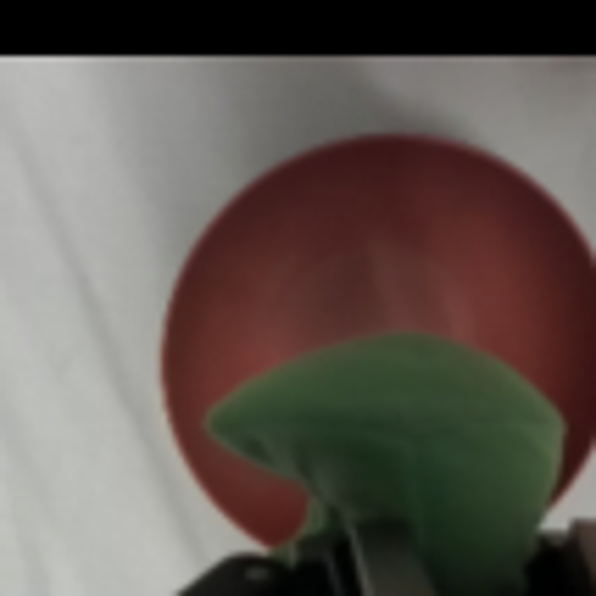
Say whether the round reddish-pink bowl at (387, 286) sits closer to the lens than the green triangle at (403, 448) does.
No
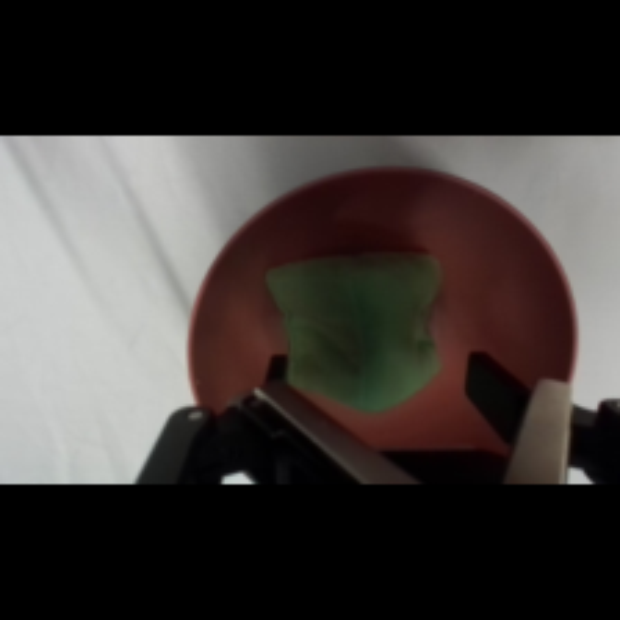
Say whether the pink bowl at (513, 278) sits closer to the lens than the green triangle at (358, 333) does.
Yes
